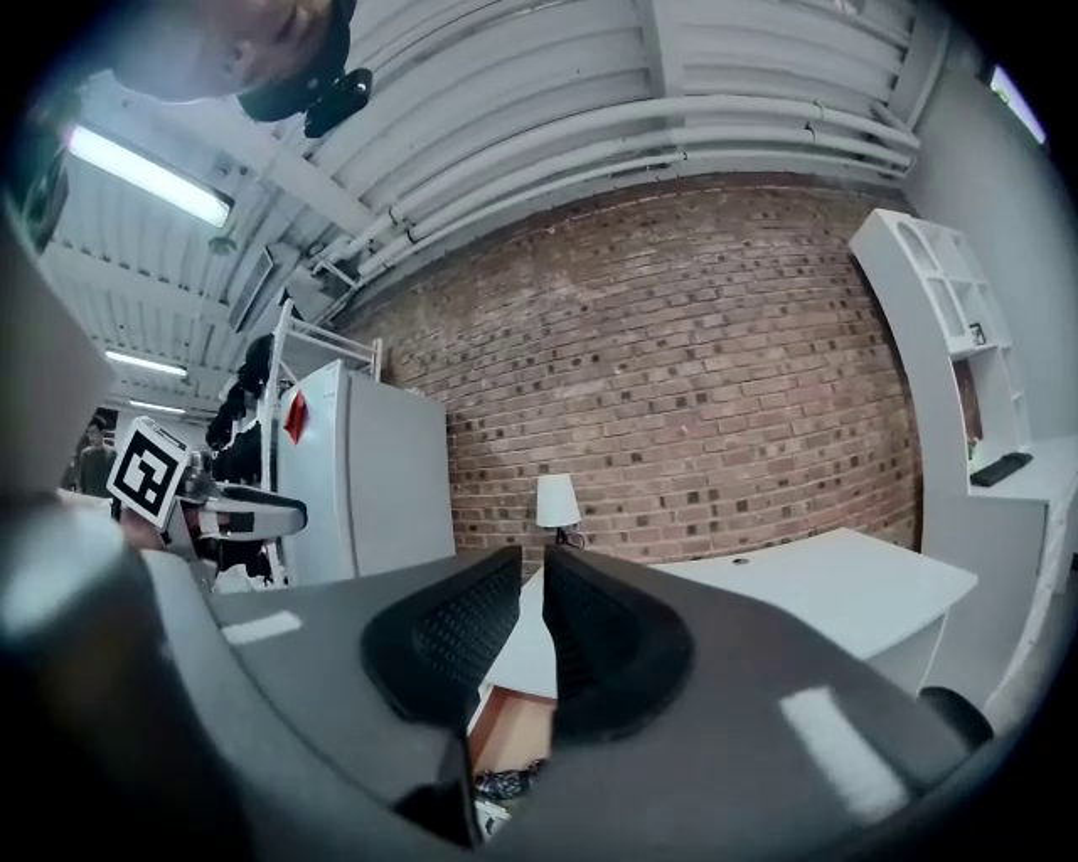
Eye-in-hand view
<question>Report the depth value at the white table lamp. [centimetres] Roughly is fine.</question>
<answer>83</answer>
